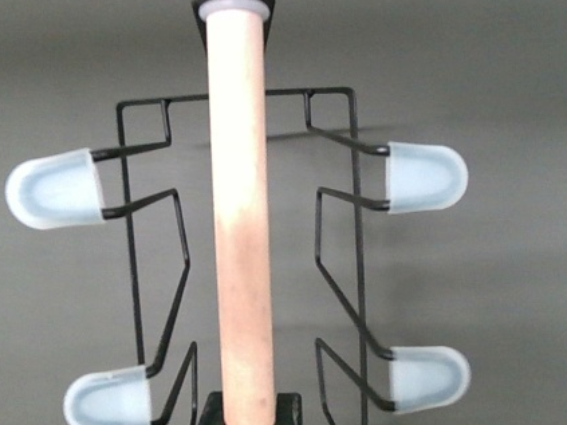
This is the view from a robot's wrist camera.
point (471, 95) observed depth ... 39 centimetres.
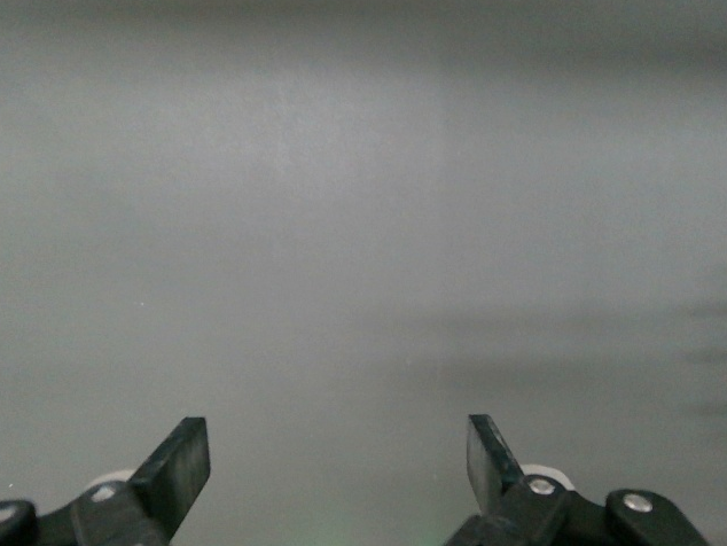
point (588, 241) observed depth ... 58 centimetres.
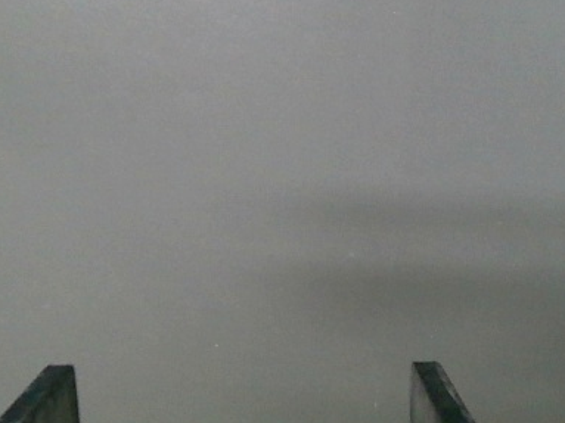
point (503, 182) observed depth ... 58 centimetres.
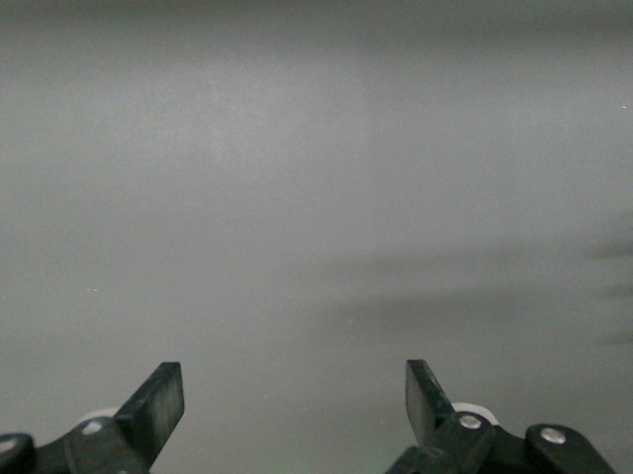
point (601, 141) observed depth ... 55 centimetres.
